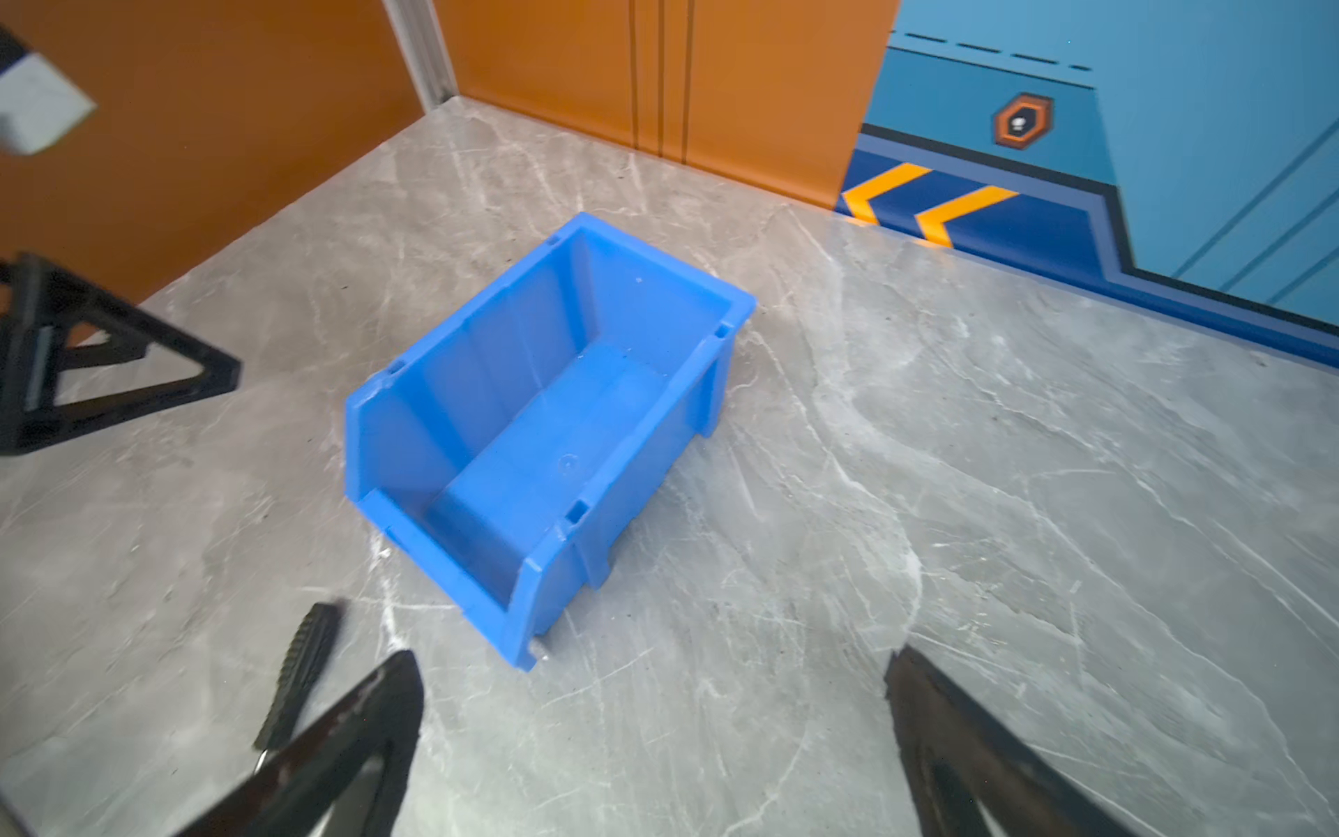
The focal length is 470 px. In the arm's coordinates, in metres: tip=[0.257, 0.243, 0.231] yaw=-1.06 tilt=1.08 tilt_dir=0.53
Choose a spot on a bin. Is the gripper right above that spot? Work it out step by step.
Bin: at (535, 434)
Going straight down, the gripper lands at: (661, 727)
Gap right in the picture: about -0.099 m
Gap up in the picture: about 0.188 m
Picture right, in the arm's axes = (cos(yaw), sin(yaw)) = (cos(-1.06), sin(-1.06)) = (0.489, -0.872)
Picture up, in the arm's axes = (-sin(yaw), cos(yaw)) = (0.872, 0.489)
Move = gap right * picture right + gap up * picture up = -0.099 * (0.489, -0.872) + 0.188 * (0.872, 0.489) = (0.116, 0.178) m
Goal = tip + move = (0.257, 0.243) + (0.116, 0.178) = (0.373, 0.421) m
Length of the move = sqrt(0.116^2 + 0.178^2) = 0.212 m
Lined up (within 0.02 m)? 0.212 >= 0.02, so no
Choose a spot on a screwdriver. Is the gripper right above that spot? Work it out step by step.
Screwdriver: at (304, 674)
Going straight down, the gripper lands at: (661, 727)
Gap right in the picture: about -0.213 m
Gap up in the picture: about 0.027 m
Picture right, in the arm's axes = (cos(yaw), sin(yaw)) = (cos(-1.06), sin(-1.06)) = (0.489, -0.872)
Picture up, in the arm's axes = (-sin(yaw), cos(yaw)) = (0.872, 0.489)
Move = gap right * picture right + gap up * picture up = -0.213 * (0.489, -0.872) + 0.027 * (0.872, 0.489) = (-0.081, 0.199) m
Goal = tip + move = (0.257, 0.243) + (-0.081, 0.199) = (0.176, 0.442) m
Length of the move = sqrt((-0.081)^2 + 0.199^2) = 0.215 m
Lined up (within 0.02 m)? 0.215 >= 0.02, so no
